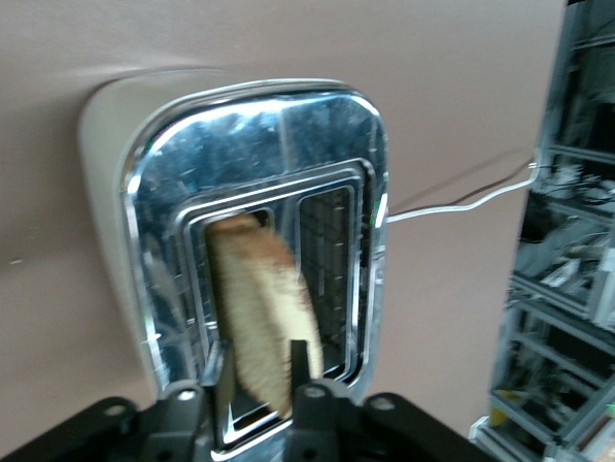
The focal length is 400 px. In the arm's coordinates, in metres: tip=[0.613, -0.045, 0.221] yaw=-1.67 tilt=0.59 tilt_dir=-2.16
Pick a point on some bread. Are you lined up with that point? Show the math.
Bread: at (261, 292)
Spot straight below the gripper: (224, 313)
Offset right in the picture ≈ 0.013 m
Offset up in the picture ≈ 0.015 m
Picture right, in the arm's axes = (cos(yaw), sin(yaw)) = (cos(-1.67), sin(-1.67)) = (-0.099, -0.995)
Picture up, in the arm's axes = (-sin(yaw), cos(yaw)) = (0.995, -0.099)
Move = offset right × picture right + offset up × picture up = 0.013 × (-0.099, -0.995) + 0.015 × (0.995, -0.099) = (0.014, -0.014) m
Target = tip + move = (0.613, -0.045) + (0.014, -0.014) = (0.627, -0.059) m
Distance to move = √(0.014² + (-0.014)²) = 0.01980 m
Lined up (within 0.02 m)? 0.01980 < 0.02, so yes
